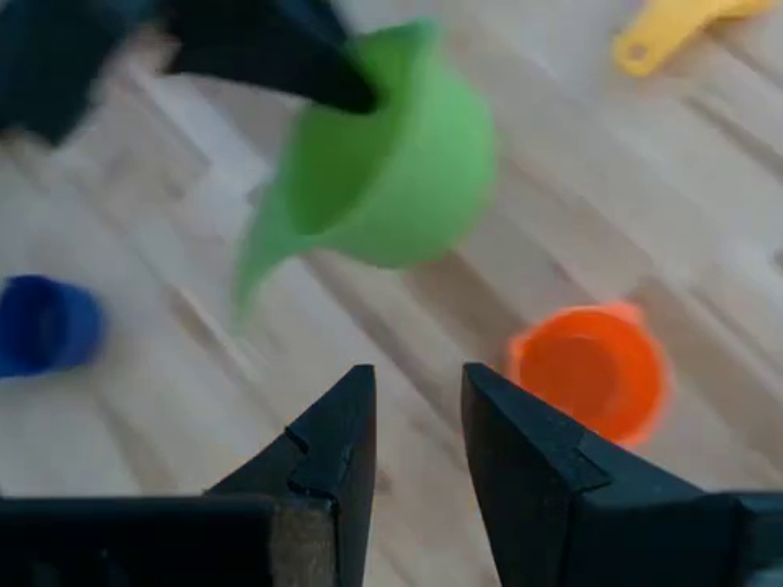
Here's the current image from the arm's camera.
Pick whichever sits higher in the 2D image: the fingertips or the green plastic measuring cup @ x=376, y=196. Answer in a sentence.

The green plastic measuring cup @ x=376, y=196 is higher in the 2D image.

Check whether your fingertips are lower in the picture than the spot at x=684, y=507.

No.

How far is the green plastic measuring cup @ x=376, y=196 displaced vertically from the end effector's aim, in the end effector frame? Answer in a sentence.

In gripper coordinates, the vertical delta from the gripper's pointing axis to the green plastic measuring cup @ x=376, y=196 is 2.5 centimetres up.

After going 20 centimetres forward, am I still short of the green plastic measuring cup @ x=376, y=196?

No

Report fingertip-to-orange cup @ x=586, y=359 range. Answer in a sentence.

Measured from the fingertips, the orange cup @ x=586, y=359 is 27.6 centimetres away.

